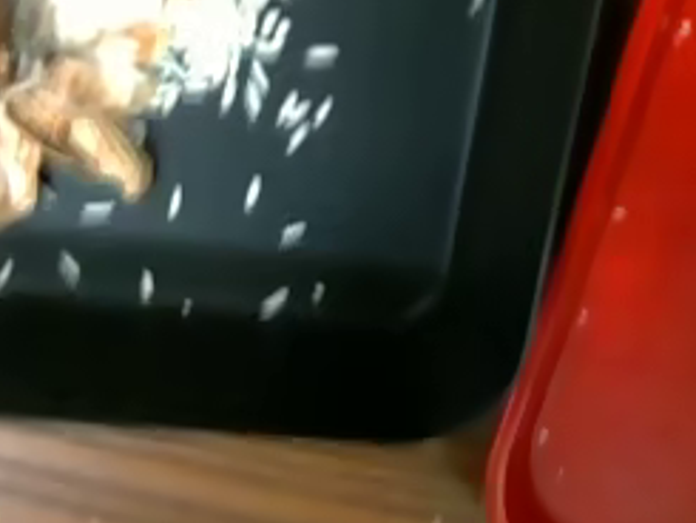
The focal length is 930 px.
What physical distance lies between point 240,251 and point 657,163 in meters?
0.10

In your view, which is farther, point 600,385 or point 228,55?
point 600,385

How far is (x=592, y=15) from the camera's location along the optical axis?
0.16 m

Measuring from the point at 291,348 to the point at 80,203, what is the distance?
0.06 metres

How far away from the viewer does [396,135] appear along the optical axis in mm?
213

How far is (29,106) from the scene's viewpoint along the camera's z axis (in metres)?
0.20

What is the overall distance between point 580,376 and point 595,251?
36mm

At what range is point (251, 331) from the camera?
22.6cm

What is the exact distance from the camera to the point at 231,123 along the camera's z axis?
0.21m

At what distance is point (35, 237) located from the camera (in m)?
0.22

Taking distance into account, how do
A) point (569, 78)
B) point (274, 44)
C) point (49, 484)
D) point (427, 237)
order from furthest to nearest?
point (49, 484), point (427, 237), point (274, 44), point (569, 78)

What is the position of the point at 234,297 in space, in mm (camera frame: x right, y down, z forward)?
(-27, 8, 227)

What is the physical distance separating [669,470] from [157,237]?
15.3 centimetres

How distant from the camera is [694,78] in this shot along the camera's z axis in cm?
21.2

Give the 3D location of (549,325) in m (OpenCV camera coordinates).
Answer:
(0.050, 0.015, 0.226)

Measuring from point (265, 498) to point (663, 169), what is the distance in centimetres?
13.4

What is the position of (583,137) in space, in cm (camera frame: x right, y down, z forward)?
(5.6, -2.9, 21.2)

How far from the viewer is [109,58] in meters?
0.20

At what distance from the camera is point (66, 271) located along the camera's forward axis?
22.1 cm

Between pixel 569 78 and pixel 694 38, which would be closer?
pixel 569 78

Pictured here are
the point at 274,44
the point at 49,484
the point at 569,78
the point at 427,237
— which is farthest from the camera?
the point at 49,484

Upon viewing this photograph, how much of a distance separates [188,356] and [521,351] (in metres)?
0.07

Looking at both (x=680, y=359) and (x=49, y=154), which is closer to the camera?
(x=49, y=154)
